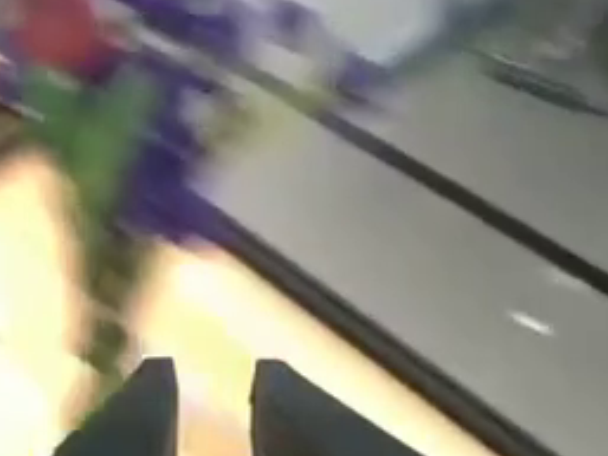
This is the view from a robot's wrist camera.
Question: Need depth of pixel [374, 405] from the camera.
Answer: 597 mm from the camera.

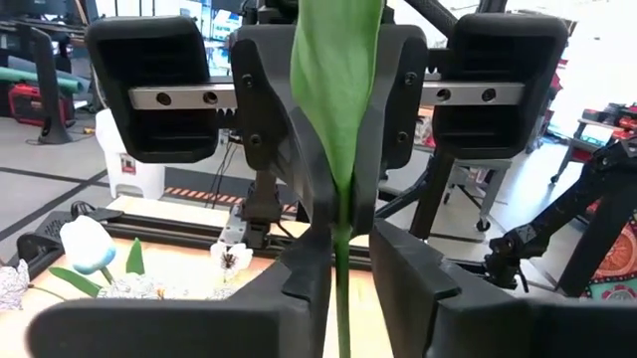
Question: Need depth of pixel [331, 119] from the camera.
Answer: 83 mm from the camera.

